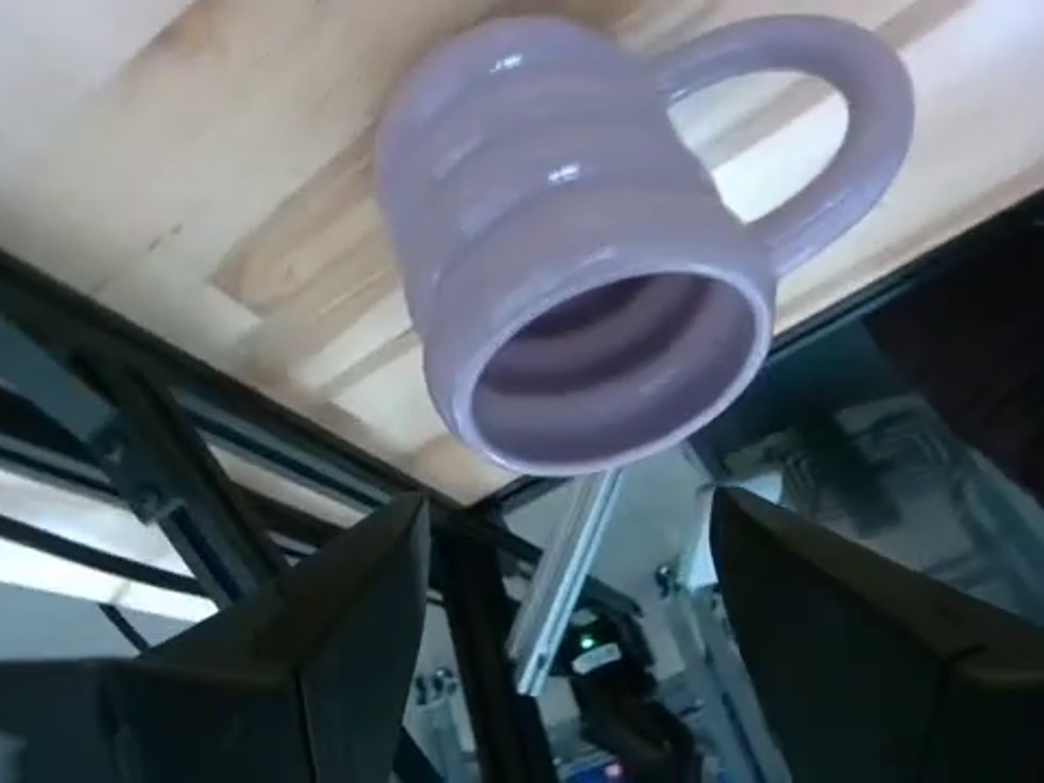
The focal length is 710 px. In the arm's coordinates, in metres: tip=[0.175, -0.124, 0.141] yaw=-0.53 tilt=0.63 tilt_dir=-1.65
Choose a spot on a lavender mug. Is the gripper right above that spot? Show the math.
Lavender mug: at (590, 275)
Where the gripper would land: (468, 281)
Error right in the picture: about 0.021 m
Error up in the picture: about 0.005 m
Picture right, in the arm's axes = (cos(yaw), sin(yaw)) = (cos(-0.53), sin(-0.53)) = (0.863, -0.506)
Picture up, in the arm's axes = (-sin(yaw), cos(yaw)) = (0.506, 0.863)
Move = error right * picture right + error up * picture up = 0.021 * (0.863, -0.506) + 0.005 * (0.506, 0.863) = (0.021, -0.006) m
Target = tip + move = (0.175, -0.124) + (0.021, -0.006) = (0.196, -0.130) m
Distance to move = sqrt(0.021^2 + (-0.006)^2) = 0.022 m
Lined up (within 0.02 m)? 0.022 >= 0.02, so no
